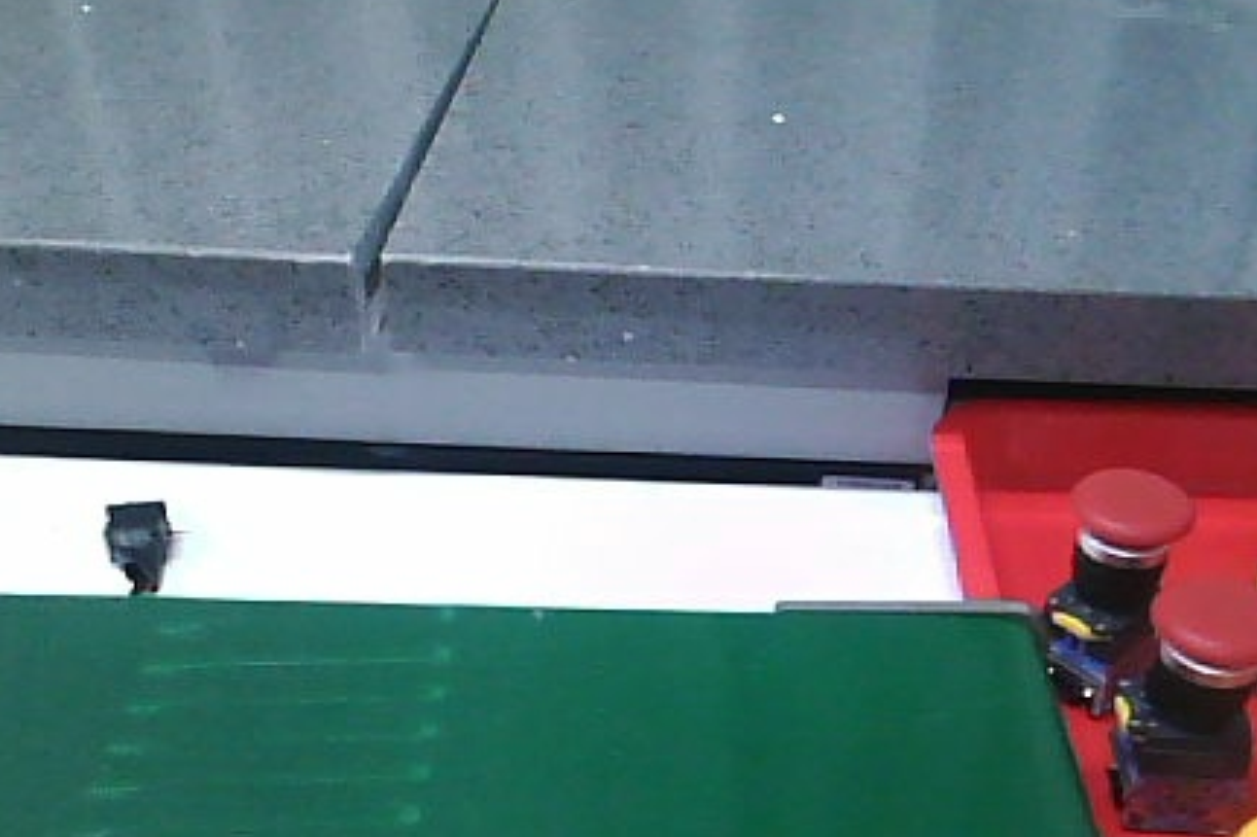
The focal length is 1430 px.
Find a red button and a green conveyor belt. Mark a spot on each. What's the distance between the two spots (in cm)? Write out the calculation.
Red button: pixel (1133, 508), depth ≈ 44.5 cm
Green conveyor belt: pixel (153, 823), depth ≈ 34.2 cm
Offset in the image plane ≈ 27.6 cm
Depth offset = 44.5 - 34.2 = 10.3 cm
Straight-line distance = sqrt(offset in the image plane^2 + depth offset^2) = sqrt(27.6^2 + 10.3^2) = 29.5 cm
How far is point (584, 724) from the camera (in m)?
0.374
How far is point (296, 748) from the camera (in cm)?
36.4
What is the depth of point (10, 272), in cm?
52.8
